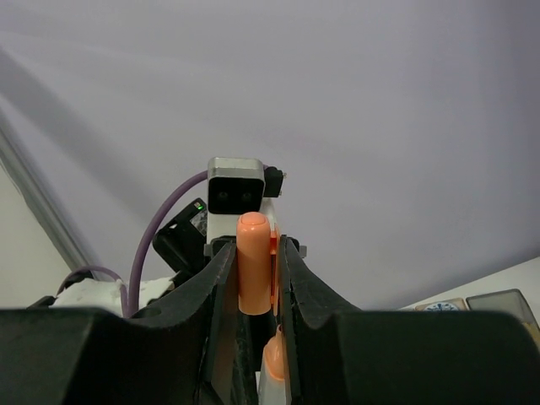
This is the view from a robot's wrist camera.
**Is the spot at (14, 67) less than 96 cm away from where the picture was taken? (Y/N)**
Y

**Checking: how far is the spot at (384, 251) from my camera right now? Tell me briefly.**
69.0 cm or so.

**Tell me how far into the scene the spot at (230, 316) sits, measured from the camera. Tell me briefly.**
10.2 cm from the camera.

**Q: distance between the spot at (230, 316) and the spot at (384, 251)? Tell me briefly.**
Around 64.0 cm, point to point.

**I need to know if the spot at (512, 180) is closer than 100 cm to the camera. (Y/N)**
Y

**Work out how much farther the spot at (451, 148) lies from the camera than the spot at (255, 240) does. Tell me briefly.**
49.6 cm farther.

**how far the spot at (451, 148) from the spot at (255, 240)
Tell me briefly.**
About 61.9 cm, straight-line.

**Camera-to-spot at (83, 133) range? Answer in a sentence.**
I'd estimate 61.6 cm.

